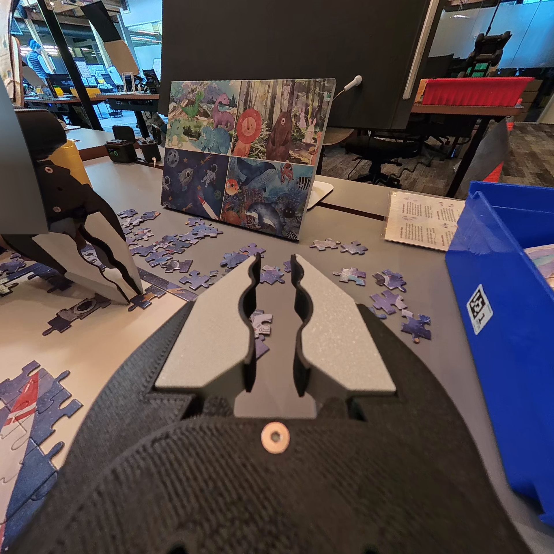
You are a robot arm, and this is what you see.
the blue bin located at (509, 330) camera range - 16.9 centimetres
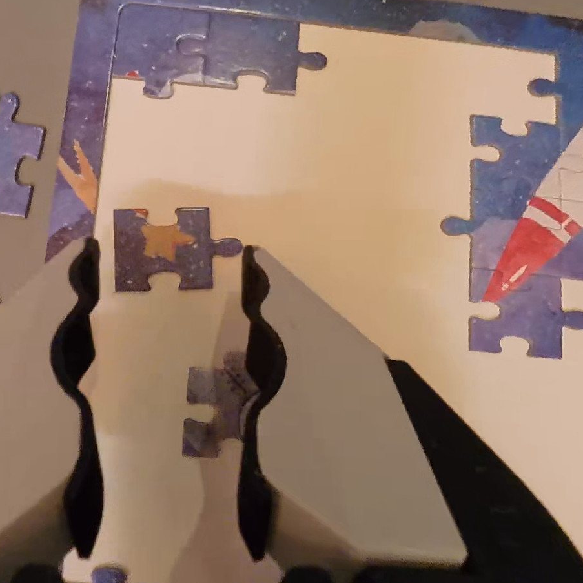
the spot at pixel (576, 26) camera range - 21.9 centimetres
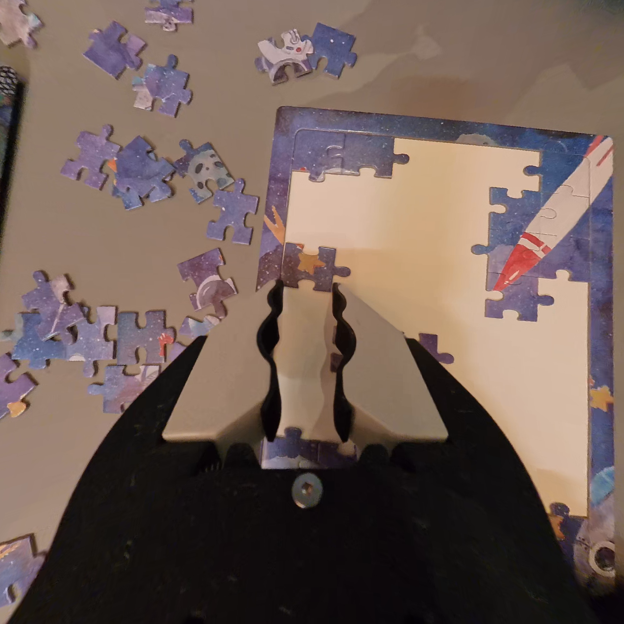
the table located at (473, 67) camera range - 17.3 centimetres
